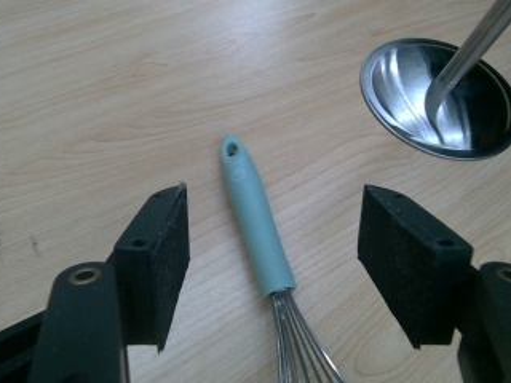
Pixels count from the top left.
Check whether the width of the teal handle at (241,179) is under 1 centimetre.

Nope.

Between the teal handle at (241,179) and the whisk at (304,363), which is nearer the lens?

Closer: the whisk

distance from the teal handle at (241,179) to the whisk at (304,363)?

Looks like 12.0 centimetres.

